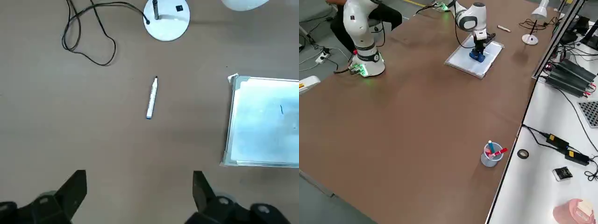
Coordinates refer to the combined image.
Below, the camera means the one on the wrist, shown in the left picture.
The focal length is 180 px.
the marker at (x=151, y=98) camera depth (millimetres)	570
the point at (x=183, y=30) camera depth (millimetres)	541
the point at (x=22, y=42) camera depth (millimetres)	545
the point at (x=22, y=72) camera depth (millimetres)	558
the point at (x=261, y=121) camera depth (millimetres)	589
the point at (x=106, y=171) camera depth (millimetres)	609
